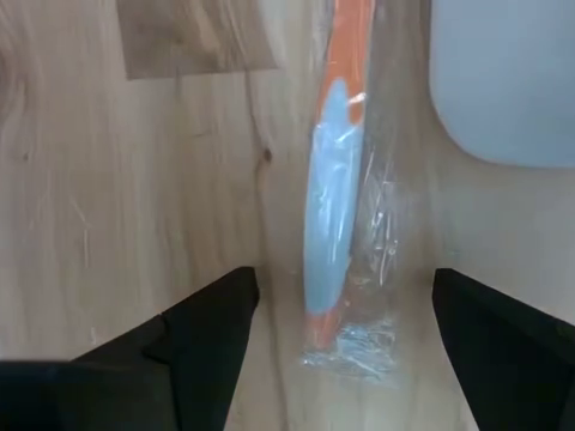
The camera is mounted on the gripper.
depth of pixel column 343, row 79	10 cm
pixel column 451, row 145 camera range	10 cm
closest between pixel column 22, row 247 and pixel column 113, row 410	pixel column 113, row 410
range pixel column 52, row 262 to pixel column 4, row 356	3 cm
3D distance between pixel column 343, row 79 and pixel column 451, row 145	3 cm
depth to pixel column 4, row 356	11 cm
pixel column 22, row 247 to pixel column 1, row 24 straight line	6 cm
